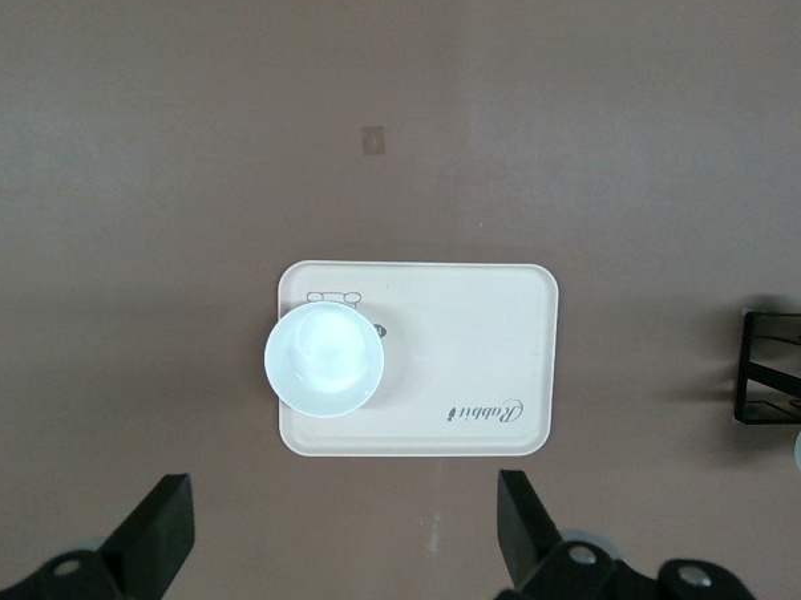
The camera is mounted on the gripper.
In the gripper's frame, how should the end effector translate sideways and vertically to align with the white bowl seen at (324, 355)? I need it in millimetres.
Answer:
Move the gripper 50 mm to the left and 45 mm down.
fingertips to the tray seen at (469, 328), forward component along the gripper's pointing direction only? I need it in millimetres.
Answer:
409 mm.
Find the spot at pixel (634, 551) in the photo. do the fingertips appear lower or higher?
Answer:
The fingertips are higher in the photo.
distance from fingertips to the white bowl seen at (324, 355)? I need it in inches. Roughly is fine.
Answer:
16 in from the fingertips.
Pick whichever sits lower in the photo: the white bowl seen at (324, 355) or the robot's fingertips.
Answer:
The robot's fingertips are lower in the photo.
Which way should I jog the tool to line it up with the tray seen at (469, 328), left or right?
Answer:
For the tray seen at (469, 328), it's right.
